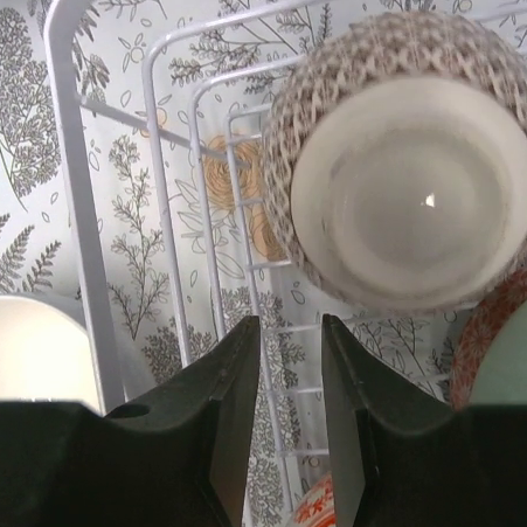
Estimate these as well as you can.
Estimate the left/right move needed to align the gripper with the grey bowl at x=409, y=180. Tell me briefly.
Answer:
3.5cm to the right or so.
How far is the grey bowl at x=409, y=180 in front of your fingers, counting only the gripper's forward direction? Tell me briefly.
Answer:
2.3cm more.
